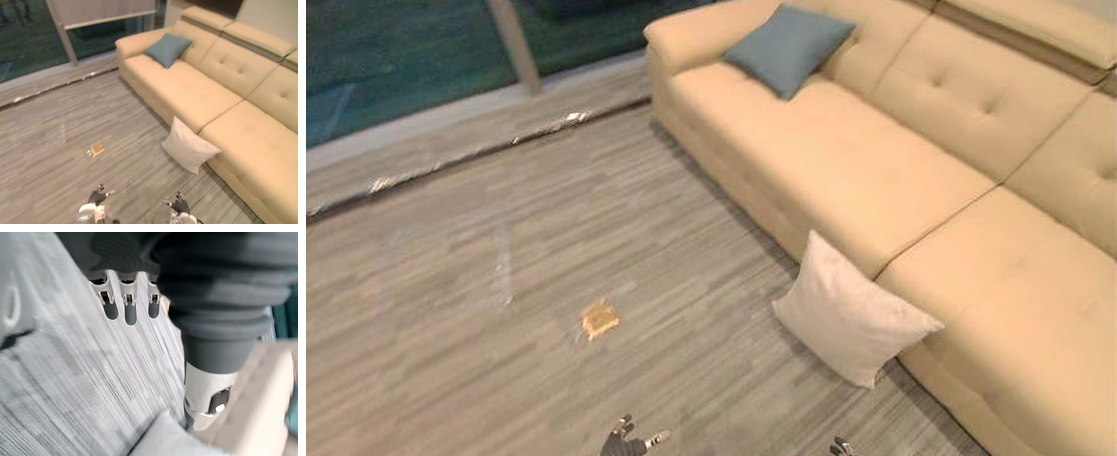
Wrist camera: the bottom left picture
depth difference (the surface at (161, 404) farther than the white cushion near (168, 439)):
7.3 in.
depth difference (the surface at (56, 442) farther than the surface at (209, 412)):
16.8 in.
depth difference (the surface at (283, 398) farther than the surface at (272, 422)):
5.0 in.
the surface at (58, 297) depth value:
20.0 in.
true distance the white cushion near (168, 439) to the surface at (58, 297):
28.8 in.
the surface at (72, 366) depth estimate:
21.2 in.
